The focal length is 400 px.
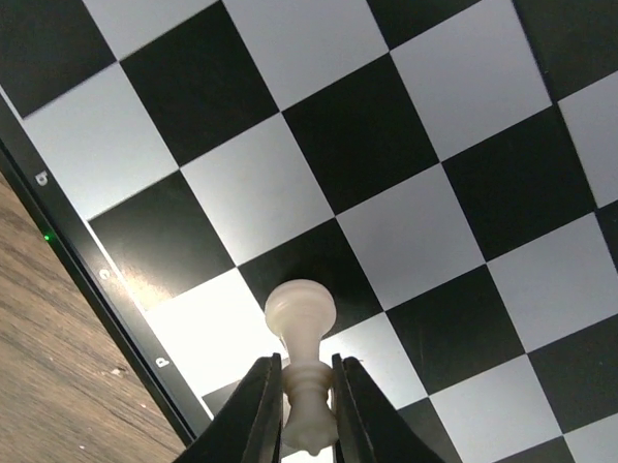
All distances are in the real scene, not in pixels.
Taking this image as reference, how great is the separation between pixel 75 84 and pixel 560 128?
129mm

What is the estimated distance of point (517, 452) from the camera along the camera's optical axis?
127mm

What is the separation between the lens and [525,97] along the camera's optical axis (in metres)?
0.105

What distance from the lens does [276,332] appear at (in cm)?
10.6

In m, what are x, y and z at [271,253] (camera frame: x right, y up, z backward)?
(-0.011, -0.006, -0.114)

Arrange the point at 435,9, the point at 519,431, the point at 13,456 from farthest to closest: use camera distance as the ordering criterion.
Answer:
the point at 13,456, the point at 519,431, the point at 435,9

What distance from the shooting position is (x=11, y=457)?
150 mm

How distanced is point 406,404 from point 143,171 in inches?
4.10

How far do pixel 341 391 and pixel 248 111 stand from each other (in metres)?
0.072

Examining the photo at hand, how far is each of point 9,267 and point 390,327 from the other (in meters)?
0.128

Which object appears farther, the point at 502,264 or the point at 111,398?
the point at 111,398

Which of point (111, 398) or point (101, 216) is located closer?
point (101, 216)

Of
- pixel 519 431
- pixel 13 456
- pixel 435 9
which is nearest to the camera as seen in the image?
pixel 435 9

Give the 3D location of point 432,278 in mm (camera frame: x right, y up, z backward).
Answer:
(35, -13, -115)

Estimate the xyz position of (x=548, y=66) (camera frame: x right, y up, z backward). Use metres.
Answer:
(0.061, 0.042, -0.103)

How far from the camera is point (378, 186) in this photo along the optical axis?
110 millimetres

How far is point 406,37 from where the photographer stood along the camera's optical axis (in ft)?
0.335

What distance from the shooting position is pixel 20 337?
139mm

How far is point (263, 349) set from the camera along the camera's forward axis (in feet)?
0.396

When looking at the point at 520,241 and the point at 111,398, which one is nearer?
the point at 520,241

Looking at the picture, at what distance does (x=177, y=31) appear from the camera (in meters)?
0.102

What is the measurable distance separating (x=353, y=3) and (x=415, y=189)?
0.050 m
